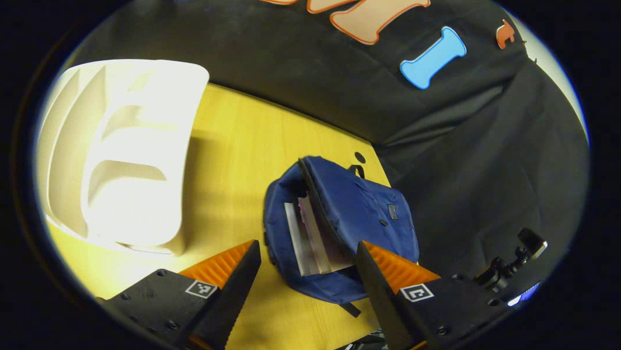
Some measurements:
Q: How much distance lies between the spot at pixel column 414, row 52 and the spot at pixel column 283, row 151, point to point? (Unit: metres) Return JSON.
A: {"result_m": 0.471}
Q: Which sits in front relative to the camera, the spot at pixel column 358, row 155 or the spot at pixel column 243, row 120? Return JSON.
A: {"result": "spot at pixel column 243, row 120"}
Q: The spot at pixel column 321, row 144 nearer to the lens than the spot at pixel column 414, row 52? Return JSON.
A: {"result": false}
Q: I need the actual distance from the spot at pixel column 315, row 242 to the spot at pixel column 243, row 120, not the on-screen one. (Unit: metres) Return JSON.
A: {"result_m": 0.372}
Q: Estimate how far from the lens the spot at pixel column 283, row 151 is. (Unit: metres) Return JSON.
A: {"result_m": 0.467}
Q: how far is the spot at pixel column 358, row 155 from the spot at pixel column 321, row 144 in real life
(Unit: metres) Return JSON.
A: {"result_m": 0.168}
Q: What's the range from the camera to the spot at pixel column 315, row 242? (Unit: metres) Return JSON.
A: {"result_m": 0.302}
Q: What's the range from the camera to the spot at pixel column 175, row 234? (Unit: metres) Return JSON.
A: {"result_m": 0.124}
